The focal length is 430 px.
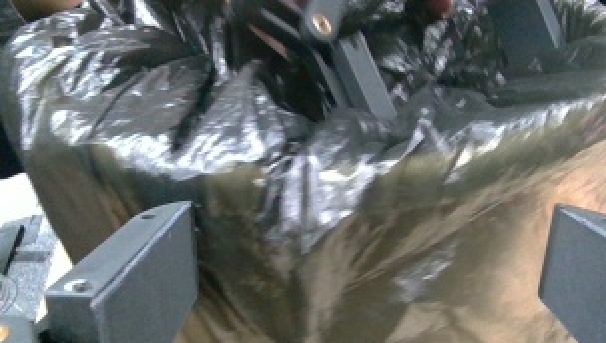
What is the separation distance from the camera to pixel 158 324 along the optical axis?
7.6cm

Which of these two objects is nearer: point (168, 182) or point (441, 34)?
point (168, 182)

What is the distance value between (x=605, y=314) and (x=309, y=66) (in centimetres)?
10.6

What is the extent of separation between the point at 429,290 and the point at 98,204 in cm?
9.3

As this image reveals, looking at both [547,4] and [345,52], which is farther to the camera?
[547,4]

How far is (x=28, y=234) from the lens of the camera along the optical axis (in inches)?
56.11

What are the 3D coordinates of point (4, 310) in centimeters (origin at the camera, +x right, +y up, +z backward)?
(-78.5, -36.7, -116.3)

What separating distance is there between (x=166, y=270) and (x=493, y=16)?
0.607 feet

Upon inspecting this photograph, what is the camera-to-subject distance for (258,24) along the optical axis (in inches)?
5.54

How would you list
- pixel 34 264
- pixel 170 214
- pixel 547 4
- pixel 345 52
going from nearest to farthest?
pixel 170 214 → pixel 345 52 → pixel 547 4 → pixel 34 264

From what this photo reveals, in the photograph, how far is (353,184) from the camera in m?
0.105

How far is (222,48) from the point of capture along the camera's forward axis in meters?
0.193

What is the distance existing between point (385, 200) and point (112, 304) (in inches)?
2.66

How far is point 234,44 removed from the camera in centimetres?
19.0

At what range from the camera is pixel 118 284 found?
0.207ft

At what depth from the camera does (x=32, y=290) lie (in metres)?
1.236

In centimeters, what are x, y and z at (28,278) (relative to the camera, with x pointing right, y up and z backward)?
(-79.0, -30.9, -127.4)

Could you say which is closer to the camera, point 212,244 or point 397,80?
point 212,244

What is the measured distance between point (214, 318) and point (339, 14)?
98mm

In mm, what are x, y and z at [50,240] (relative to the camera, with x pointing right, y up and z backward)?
(-796, -219, -1399)

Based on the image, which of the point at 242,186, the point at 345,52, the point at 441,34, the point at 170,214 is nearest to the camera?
the point at 170,214

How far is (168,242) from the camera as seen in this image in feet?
0.262
